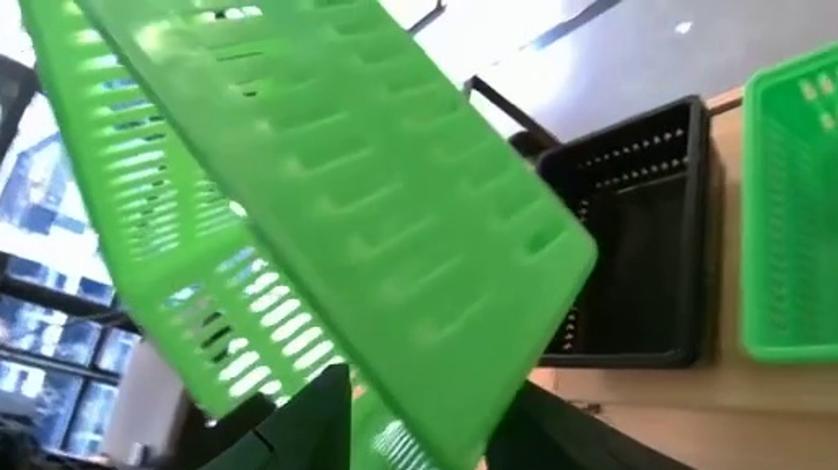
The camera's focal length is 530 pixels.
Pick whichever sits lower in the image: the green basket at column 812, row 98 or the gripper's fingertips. In the image, the gripper's fingertips appear lower than the green basket at column 812, row 98.
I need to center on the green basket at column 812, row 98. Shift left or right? Measured against the claw, the green basket at column 812, row 98 lies right.
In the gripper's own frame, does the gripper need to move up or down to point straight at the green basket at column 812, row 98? In the end effector's frame, the vertical direction toward the green basket at column 812, row 98 is up.
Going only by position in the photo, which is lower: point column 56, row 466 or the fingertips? In the photo, point column 56, row 466 appears lower than the fingertips.
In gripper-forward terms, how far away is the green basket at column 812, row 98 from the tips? The approach depth from the fingertips to the green basket at column 812, row 98 is about 19.1 centimeters.
